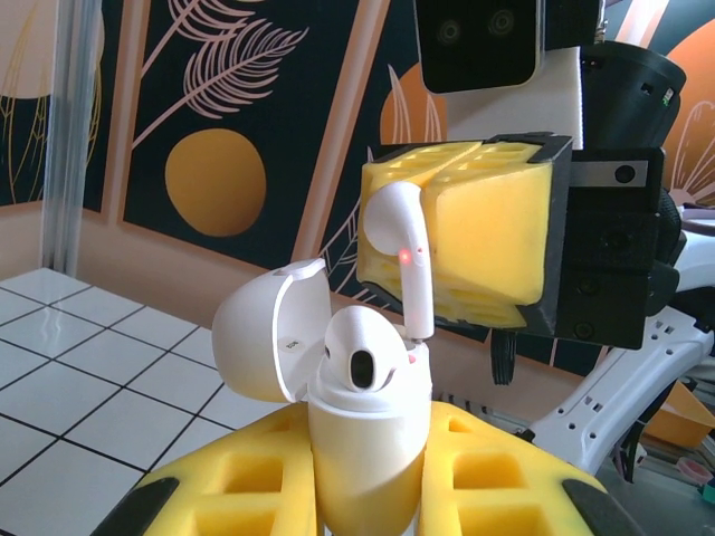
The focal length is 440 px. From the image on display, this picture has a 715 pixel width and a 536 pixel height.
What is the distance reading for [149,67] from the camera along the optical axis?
2.270 feet

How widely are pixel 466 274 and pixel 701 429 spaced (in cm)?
95.8

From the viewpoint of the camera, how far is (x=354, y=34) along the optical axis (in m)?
0.64

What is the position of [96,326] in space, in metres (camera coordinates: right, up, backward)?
(-0.382, -0.083, -0.647)

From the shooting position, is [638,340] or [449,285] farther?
[638,340]

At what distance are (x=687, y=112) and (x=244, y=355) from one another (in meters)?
0.78

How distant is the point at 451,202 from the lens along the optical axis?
0.303 ft

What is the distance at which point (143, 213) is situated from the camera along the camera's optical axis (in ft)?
2.51

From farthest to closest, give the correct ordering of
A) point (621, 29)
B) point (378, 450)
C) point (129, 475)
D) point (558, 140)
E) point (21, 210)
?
point (21, 210)
point (621, 29)
point (129, 475)
point (558, 140)
point (378, 450)

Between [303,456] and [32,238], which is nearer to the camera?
[303,456]

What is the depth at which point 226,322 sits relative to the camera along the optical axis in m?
0.07

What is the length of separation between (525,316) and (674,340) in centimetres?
39.5

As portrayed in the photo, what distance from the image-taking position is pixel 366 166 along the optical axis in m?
0.12

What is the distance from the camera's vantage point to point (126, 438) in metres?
0.48

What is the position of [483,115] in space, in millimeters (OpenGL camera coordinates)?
(51, 62, -175)

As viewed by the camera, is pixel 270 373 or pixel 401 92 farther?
pixel 401 92

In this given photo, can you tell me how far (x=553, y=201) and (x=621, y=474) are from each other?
757mm

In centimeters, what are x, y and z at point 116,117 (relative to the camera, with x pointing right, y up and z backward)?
(-39.4, 25.2, -72.3)

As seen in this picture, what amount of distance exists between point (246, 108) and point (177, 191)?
0.18 m

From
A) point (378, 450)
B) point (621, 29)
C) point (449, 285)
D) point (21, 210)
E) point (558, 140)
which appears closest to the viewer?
point (378, 450)

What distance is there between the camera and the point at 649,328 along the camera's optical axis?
425 mm

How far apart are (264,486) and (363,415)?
2.1cm

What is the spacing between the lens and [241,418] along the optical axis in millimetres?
562
